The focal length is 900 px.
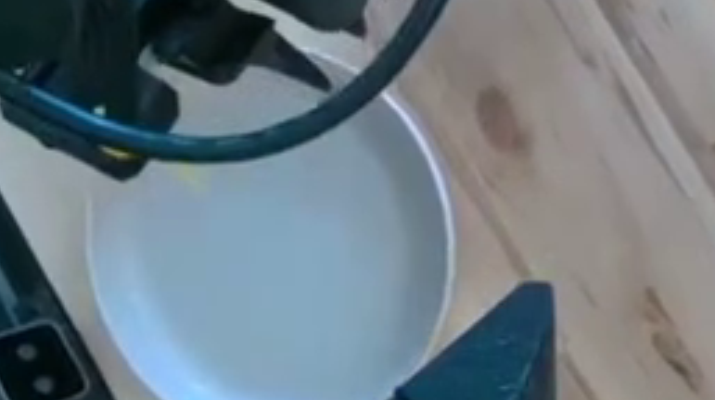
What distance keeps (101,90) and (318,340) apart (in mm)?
207

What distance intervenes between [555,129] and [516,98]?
0.074 ft

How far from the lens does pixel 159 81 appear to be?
0.30m

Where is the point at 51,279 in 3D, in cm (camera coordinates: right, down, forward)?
(-15.2, 4.0, 52.0)

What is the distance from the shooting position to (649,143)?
1.227 ft

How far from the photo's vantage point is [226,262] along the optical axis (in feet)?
1.54

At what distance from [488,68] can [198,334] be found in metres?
0.20

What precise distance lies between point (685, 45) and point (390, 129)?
13.9 cm

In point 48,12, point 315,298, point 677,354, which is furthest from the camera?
point 315,298

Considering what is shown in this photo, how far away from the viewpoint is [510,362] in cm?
8.0

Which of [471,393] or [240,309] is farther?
[240,309]

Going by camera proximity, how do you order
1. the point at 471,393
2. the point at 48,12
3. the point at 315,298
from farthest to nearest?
the point at 315,298 → the point at 48,12 → the point at 471,393

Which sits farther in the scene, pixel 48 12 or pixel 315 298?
pixel 315 298

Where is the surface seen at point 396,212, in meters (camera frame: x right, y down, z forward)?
(0.020, 0.006, 0.428)

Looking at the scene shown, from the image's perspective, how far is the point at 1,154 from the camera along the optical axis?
0.53 meters

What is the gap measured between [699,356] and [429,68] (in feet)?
0.58

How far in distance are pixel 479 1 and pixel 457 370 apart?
34.2 centimetres

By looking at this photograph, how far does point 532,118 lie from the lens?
15.60 inches

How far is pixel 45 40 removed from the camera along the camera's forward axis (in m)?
0.23

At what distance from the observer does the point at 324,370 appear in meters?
0.45

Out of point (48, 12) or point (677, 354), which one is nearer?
point (48, 12)

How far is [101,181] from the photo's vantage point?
49.9cm

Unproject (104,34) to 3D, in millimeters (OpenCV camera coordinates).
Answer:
(-65, -45, 263)
